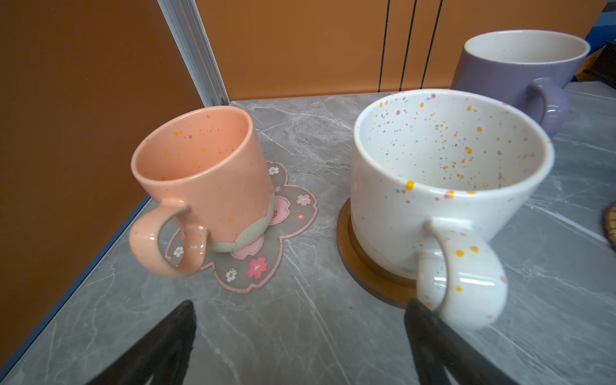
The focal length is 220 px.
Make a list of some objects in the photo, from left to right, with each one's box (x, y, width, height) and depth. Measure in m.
peach mug: [130, 106, 145, 172], 0.170 m
flower-shaped coaster: [165, 162, 153, 131], 0.190 m
round wooden coaster: [337, 199, 79, 110], 0.154 m
white speckled mug: [351, 90, 203, 239], 0.174 m
purple mug: [451, 30, 139, 107], 0.172 m

